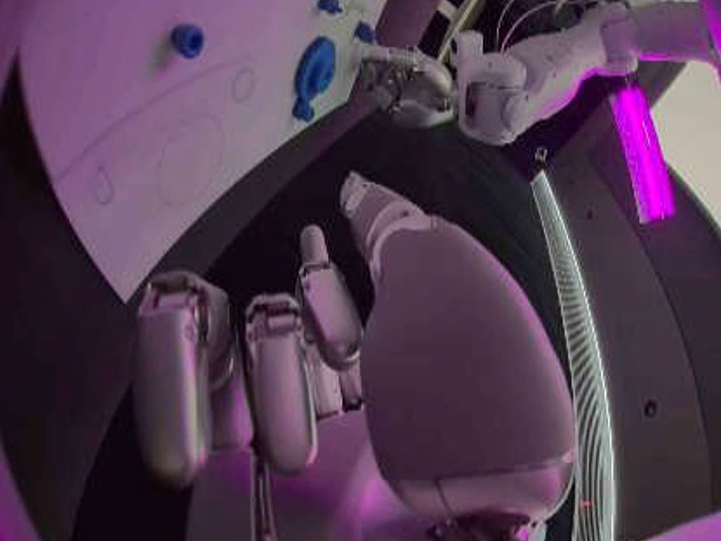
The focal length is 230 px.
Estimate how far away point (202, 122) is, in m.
0.123
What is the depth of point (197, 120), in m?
0.118
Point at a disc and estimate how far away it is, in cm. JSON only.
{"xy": [311, 70], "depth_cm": 20.1}
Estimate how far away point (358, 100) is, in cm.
44.1
